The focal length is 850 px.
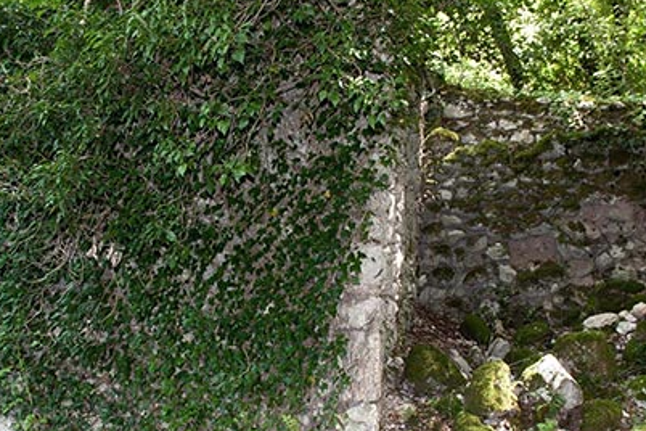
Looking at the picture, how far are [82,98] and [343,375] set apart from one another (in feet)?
6.82

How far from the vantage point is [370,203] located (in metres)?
4.72

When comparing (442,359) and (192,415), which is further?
(442,359)

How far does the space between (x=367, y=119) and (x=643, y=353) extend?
8.62 ft

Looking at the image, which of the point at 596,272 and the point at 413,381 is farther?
the point at 596,272

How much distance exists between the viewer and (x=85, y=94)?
4659mm

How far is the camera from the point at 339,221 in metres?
4.58

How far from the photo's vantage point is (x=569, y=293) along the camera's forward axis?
6.99 m

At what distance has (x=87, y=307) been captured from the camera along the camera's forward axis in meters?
4.67

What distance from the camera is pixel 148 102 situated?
464 cm

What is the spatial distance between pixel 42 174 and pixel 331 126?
1.61 metres

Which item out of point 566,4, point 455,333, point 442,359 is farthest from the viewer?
point 566,4

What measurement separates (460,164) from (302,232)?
3.21 meters

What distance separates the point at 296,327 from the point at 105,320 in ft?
3.60

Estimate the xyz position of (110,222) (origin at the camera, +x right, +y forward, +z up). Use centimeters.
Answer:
(-120, 468, -4)

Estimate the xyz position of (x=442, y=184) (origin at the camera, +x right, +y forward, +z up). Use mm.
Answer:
(1003, 7438, 254)

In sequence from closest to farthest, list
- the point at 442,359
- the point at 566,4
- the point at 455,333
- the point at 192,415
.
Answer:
the point at 192,415
the point at 442,359
the point at 455,333
the point at 566,4

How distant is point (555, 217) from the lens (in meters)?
7.22

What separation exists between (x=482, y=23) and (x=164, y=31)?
3550mm

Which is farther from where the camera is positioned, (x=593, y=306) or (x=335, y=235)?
(x=593, y=306)

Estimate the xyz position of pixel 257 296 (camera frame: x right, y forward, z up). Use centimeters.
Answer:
(-36, 455, -44)

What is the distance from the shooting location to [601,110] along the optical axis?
7.63 meters

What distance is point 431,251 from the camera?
7217mm
